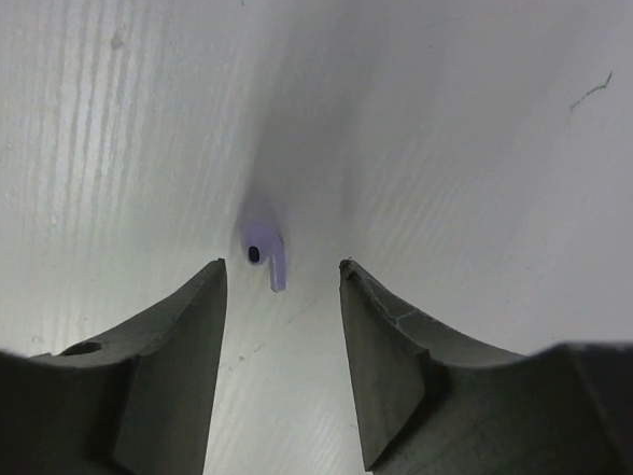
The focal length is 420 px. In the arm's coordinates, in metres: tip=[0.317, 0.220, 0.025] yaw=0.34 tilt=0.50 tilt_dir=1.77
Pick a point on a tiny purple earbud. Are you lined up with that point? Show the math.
Tiny purple earbud: pixel (261, 240)
Going straight down, the gripper lands at: (280, 250)
Offset right in the picture ≈ -0.008 m
Offset up in the picture ≈ 0.005 m
Picture right, in the arm's axes = (cos(yaw), sin(yaw)) = (cos(0.34), sin(0.34)) = (0.943, 0.333)
Picture up, in the arm's axes = (-sin(yaw), cos(yaw)) = (-0.333, 0.943)
Move = offset right × picture right + offset up × picture up = -0.008 × (0.943, 0.333) + 0.005 × (-0.333, 0.943) = (-0.009, 0.002) m
Goal = tip + move = (0.317, 0.220) + (-0.009, 0.002) = (0.308, 0.222) m
Length of the move = √((-0.009)² + 0.002²) = 0.009 m
Lined up (within 0.02 m)? 0.009 < 0.02, so yes
